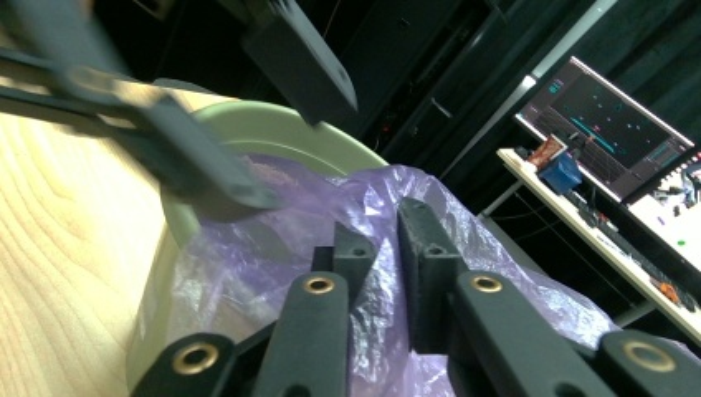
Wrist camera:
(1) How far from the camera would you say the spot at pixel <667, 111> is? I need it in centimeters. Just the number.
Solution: 156.6
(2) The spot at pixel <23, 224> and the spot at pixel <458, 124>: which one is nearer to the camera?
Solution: spot at pixel <23, 224>
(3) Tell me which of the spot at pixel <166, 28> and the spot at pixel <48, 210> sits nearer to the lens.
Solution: spot at pixel <48, 210>
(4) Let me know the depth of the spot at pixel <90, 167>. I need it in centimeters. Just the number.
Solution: 37.9
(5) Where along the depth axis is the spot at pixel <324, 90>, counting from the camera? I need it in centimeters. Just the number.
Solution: 13.5
